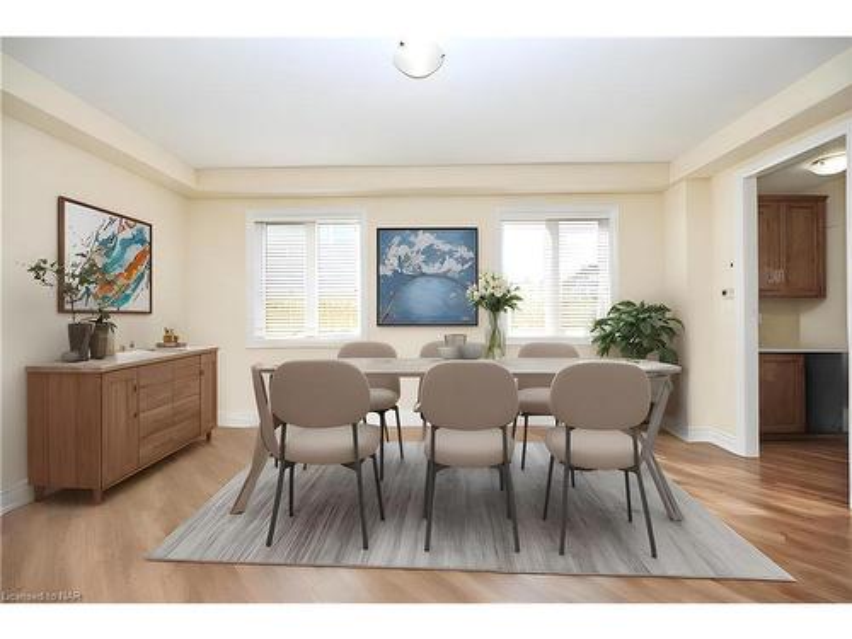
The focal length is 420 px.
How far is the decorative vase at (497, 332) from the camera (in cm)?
297.9
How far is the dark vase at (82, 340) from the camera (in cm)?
292.2
